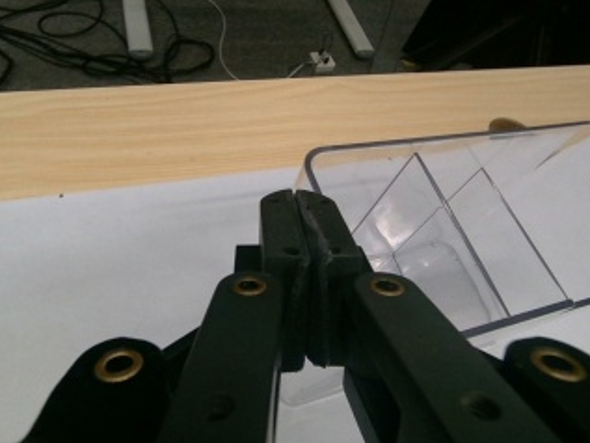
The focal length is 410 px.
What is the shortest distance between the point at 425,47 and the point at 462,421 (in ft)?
4.77

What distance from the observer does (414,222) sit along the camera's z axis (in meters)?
0.25

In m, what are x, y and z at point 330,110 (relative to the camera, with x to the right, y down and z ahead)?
(0.027, -0.086, 0.315)

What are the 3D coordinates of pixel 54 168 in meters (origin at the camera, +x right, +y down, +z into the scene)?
(-0.143, -0.032, 0.230)

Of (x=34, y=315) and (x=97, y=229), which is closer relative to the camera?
(x=34, y=315)

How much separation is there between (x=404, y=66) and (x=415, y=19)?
0.32m

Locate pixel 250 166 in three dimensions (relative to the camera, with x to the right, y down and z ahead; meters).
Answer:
(-0.030, -0.036, 0.268)

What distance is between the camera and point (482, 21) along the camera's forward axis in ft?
3.94

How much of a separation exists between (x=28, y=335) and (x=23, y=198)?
0.07 m

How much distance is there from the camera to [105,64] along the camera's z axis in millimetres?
1114

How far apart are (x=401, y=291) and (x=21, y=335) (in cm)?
16.7

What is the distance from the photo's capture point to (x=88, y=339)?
0.559 feet

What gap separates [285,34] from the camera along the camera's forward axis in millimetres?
1374

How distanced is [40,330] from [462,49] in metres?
1.38

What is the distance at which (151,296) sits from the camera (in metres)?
0.19

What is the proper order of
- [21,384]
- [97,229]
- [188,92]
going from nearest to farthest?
1. [21,384]
2. [97,229]
3. [188,92]

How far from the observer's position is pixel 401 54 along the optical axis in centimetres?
145.4

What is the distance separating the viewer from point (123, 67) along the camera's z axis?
3.690 ft

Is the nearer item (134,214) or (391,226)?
(134,214)

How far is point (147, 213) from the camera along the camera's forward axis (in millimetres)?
209

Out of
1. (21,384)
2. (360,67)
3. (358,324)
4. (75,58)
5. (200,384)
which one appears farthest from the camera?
(360,67)

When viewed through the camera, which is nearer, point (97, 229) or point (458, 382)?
point (458, 382)

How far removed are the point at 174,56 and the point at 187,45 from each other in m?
0.07
